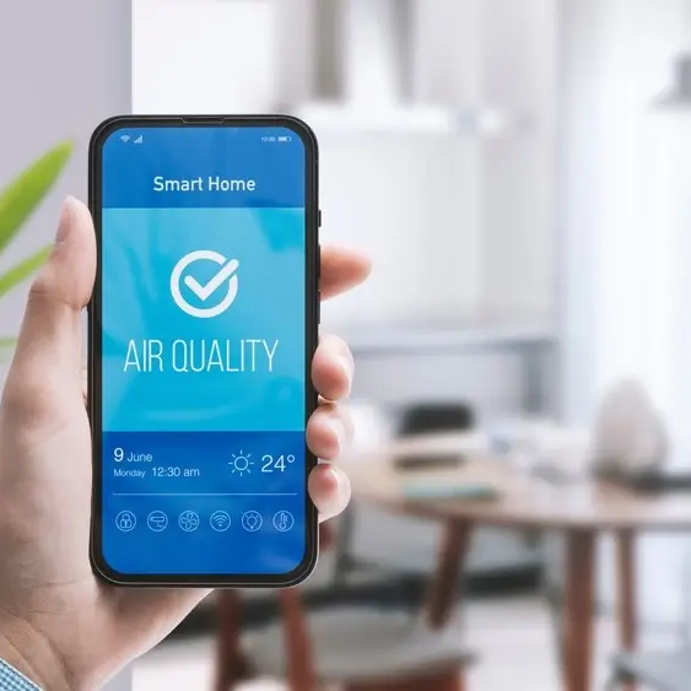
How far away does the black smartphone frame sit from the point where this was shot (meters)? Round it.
0.58 m.

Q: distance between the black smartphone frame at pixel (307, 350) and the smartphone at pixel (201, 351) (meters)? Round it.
0.03 m.

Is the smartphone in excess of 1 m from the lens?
No.

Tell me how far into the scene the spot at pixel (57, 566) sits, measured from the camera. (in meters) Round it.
0.59 m.

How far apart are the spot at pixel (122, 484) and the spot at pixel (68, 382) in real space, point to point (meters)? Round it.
0.04 m.

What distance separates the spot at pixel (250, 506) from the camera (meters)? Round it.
0.59 m.

